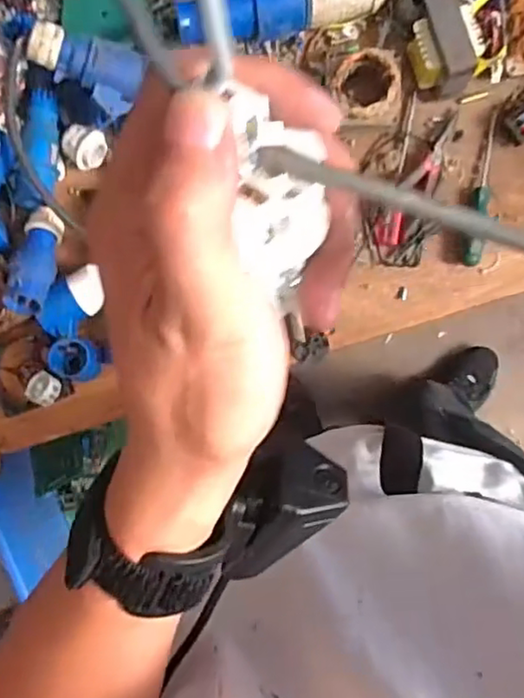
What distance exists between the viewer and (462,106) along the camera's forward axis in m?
0.735

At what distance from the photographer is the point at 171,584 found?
211mm

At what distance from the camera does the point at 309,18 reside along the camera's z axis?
2.209ft

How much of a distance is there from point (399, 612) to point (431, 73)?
1.821 feet

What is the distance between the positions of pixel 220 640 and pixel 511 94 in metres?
0.675

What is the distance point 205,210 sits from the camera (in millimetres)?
135

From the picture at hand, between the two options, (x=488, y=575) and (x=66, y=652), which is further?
(x=488, y=575)

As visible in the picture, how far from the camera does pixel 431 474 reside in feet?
1.617

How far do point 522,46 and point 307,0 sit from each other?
23.1 cm

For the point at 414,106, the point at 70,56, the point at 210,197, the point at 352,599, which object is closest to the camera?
the point at 210,197

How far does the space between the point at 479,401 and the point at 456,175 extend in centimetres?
75.5

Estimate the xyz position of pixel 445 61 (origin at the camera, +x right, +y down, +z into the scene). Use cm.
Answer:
(18.8, -29.6, 65.7)

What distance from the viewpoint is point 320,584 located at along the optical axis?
34.8 cm

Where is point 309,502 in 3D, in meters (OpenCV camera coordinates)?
(0.017, 0.057, 0.236)

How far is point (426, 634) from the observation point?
314 mm

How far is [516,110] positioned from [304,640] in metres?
0.626

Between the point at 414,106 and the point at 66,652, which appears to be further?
the point at 414,106

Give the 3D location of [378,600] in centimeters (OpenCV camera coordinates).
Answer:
(6.1, 13.2, 33.9)

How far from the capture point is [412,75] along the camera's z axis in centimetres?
71.5

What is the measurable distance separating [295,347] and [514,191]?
30.5 centimetres

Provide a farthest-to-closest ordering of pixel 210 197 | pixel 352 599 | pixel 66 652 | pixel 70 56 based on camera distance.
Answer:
pixel 70 56 > pixel 352 599 > pixel 66 652 > pixel 210 197

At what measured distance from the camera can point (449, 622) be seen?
0.323 m

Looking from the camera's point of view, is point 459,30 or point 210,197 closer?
point 210,197
